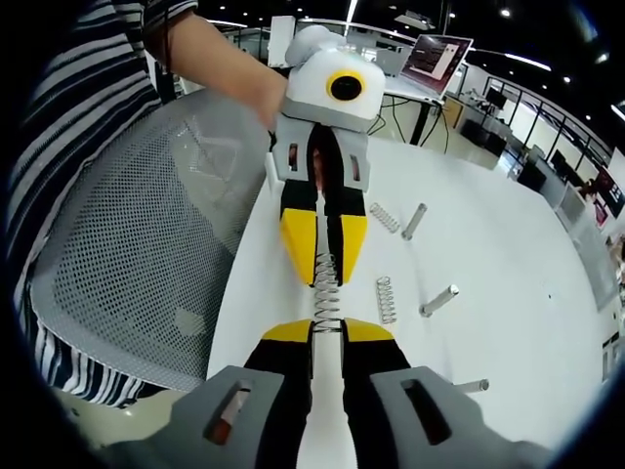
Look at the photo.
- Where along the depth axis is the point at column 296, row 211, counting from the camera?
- About 5.2 inches from the camera.
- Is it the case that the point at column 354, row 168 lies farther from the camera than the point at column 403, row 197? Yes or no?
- no
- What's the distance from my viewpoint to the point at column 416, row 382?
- I'd estimate 1.9 inches.
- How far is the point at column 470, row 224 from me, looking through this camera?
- About 12.4 inches.
